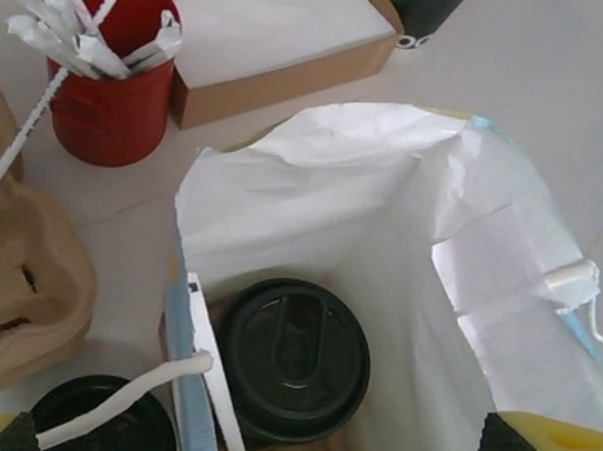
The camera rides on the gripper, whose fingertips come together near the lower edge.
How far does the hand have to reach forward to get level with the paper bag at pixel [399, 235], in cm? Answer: ~19.0cm.
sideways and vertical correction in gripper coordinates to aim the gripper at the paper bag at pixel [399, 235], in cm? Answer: Right by 7.1cm; down by 6.2cm.
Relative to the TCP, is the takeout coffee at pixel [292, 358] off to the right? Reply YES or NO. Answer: YES.
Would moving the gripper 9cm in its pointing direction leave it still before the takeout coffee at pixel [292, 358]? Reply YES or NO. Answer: YES.
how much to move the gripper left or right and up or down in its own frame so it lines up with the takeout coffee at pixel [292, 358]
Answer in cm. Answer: Right by 2.1cm; down by 13.0cm.
